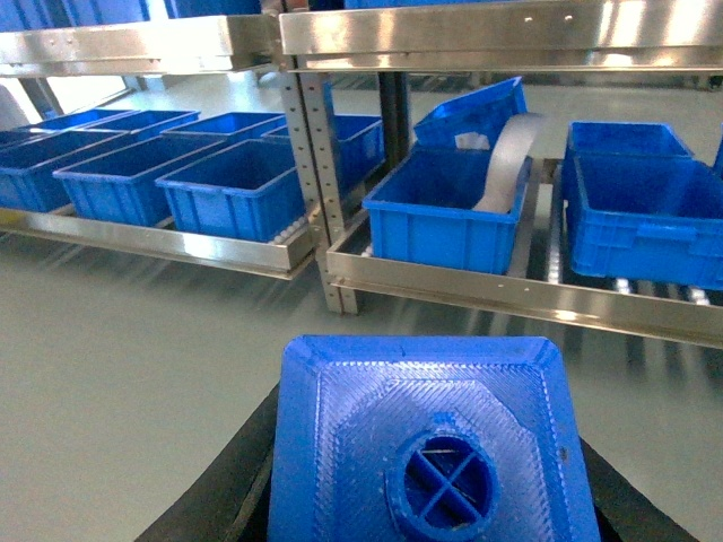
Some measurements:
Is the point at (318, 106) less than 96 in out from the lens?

yes

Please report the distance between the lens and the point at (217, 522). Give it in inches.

Roughly 2.5 in.

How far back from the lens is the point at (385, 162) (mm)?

Looks like 1897 mm.

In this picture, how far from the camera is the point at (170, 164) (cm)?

148.2 cm or so.

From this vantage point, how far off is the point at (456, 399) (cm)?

The depth is 6.6 cm.

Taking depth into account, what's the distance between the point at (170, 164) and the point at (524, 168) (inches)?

About 43.5 in.

